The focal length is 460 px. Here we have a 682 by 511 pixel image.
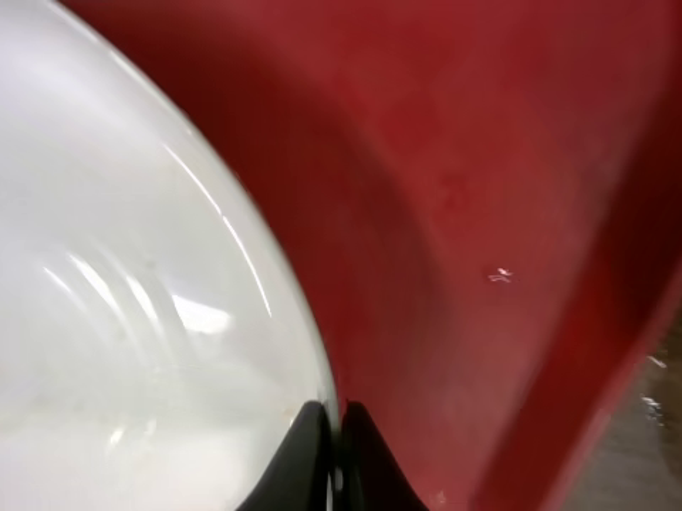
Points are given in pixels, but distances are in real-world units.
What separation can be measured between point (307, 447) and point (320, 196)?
0.06m

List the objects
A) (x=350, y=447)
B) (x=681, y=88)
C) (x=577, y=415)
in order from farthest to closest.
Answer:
1. (x=577, y=415)
2. (x=681, y=88)
3. (x=350, y=447)

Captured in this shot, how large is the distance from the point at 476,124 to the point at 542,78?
0.053 ft

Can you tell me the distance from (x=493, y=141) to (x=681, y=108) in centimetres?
4.1

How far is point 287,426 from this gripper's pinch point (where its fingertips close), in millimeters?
15

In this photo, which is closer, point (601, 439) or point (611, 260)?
point (611, 260)

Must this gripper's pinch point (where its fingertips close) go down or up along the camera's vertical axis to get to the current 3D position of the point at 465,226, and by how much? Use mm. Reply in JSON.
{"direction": "up", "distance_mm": 42}

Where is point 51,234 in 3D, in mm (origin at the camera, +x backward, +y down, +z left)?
(-99, -4, 63)

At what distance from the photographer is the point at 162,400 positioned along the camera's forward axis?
11.0 centimetres

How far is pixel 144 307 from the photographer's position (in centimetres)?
10.2

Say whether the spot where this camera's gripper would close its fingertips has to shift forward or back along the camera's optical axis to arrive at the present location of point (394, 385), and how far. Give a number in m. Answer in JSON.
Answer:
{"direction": "forward", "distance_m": 0.035}

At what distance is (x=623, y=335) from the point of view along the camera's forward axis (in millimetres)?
122

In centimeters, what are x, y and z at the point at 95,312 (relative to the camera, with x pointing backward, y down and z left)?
(-10.4, 1.3, 5.6)

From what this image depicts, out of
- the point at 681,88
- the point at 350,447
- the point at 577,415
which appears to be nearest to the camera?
the point at 350,447

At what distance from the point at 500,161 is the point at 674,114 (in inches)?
1.50

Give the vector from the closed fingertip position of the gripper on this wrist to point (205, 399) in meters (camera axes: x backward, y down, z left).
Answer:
(-0.013, -0.001, 0.030)

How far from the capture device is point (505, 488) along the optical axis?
145 mm

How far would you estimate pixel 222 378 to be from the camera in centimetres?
10.5

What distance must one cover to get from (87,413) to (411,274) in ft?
0.30

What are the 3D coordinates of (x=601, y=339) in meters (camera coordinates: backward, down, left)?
(-0.123, 0.023, -0.069)

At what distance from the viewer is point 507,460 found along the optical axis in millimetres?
140

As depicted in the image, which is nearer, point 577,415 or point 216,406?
point 216,406

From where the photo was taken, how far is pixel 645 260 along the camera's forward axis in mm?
114

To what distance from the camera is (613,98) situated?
0.330 feet

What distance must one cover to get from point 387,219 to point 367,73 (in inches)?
1.31

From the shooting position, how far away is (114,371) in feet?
0.36

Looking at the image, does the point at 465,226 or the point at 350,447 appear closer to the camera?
the point at 350,447
